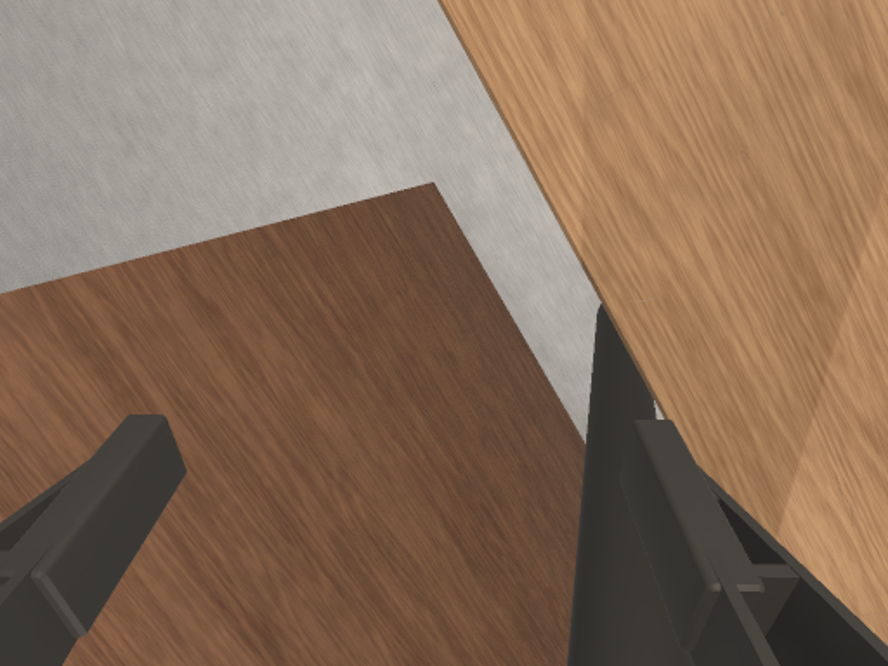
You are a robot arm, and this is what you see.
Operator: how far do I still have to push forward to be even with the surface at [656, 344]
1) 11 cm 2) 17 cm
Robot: 1
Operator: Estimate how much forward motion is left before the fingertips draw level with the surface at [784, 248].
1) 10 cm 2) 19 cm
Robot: 1
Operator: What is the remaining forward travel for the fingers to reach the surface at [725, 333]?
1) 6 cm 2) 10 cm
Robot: 2
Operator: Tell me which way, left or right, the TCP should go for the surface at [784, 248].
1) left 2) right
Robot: 2
